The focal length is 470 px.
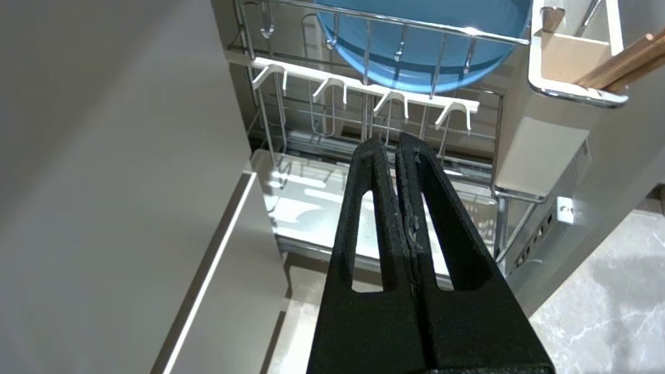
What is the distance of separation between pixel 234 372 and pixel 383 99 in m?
0.374

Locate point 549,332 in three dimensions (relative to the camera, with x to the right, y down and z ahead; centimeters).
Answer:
(39.9, 26.9, 84.4)

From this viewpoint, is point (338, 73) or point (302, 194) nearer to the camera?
point (338, 73)

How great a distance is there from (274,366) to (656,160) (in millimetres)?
689

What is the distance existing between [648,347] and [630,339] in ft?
0.103

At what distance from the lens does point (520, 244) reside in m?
0.578

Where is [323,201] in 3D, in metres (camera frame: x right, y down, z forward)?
(-0.016, 0.025, 0.818)

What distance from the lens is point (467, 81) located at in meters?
0.457

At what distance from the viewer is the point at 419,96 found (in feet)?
1.602

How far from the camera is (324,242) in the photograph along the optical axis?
77.1cm

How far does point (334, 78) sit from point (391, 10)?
99 mm

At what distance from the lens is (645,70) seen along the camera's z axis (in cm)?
32.0

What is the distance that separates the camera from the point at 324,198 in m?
0.823

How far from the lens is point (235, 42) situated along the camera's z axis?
523 mm

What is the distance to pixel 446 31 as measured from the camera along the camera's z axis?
416mm

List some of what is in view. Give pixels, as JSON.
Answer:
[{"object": "chopsticks", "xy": [645, 52]}, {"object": "white utensil cup", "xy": [576, 55]}]
